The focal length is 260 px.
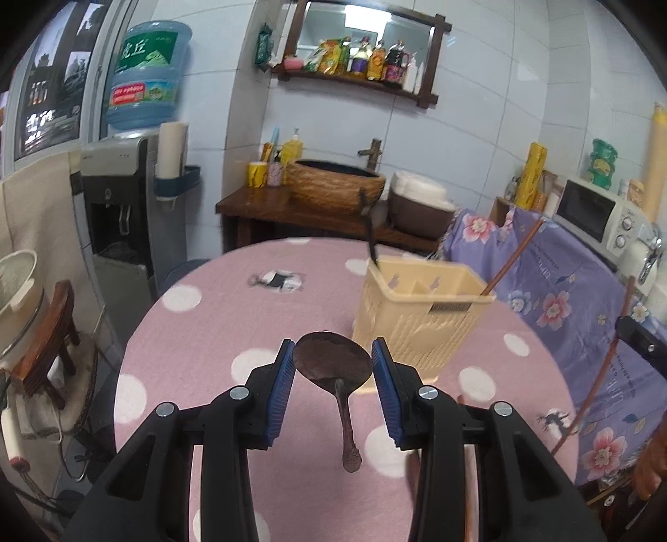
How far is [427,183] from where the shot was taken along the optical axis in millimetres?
748

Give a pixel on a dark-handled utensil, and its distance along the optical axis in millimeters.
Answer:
(369, 234), 254 millimeters

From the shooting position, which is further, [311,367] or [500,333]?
[500,333]

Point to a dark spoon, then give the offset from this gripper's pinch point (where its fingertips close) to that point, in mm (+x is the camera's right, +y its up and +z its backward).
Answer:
(336, 375), offset (1, -11, 14)

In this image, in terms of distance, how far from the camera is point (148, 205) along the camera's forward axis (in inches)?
23.99

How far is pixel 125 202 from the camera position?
0.559 m

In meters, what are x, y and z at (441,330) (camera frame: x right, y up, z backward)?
(0.115, -0.054, -0.254)

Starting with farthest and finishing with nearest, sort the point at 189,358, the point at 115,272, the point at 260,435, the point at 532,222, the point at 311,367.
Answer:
the point at 532,222 → the point at 115,272 → the point at 189,358 → the point at 311,367 → the point at 260,435

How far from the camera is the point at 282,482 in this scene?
0.186 m

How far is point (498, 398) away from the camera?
0.307m

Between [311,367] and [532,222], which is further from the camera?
[532,222]

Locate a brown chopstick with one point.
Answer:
(514, 258)

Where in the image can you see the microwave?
(600, 213)

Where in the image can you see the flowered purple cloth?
[575, 292]

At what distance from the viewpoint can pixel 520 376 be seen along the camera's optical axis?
0.348 metres

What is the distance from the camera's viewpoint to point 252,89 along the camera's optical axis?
0.777 m

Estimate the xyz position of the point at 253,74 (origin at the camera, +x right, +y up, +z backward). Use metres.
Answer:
(-0.318, 0.808, -0.728)

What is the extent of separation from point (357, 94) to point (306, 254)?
90.8 cm

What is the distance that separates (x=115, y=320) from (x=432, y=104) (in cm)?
176.7

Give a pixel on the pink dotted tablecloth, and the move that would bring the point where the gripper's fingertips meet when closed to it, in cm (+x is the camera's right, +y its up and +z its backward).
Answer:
[217,334], offset (-16.7, -4.3, -20.3)

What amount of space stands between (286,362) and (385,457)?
215 millimetres

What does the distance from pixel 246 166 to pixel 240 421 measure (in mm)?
1135

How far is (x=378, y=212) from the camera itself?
0.988m
